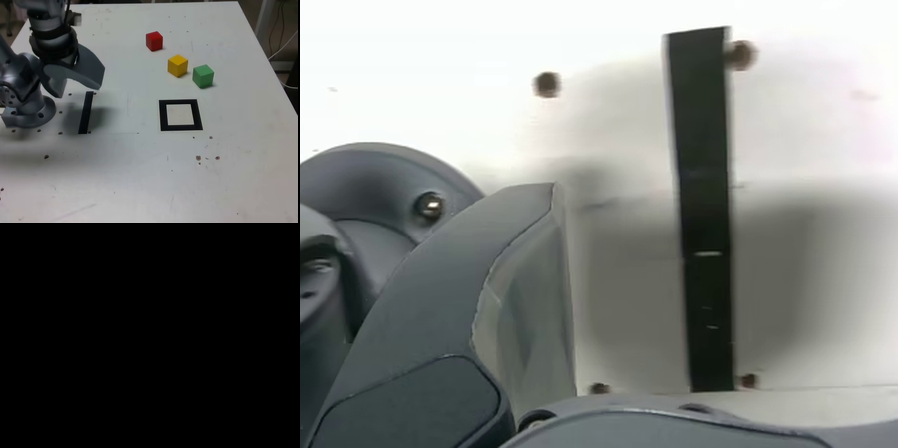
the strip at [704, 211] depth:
19.8 centimeters
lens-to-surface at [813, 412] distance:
23.5 centimeters
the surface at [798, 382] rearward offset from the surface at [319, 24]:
5.6 centimeters
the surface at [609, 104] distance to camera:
18.2 centimeters
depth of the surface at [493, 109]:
18.4 centimeters
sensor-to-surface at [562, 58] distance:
17.6 centimeters
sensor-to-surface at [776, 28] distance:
17.2 centimeters
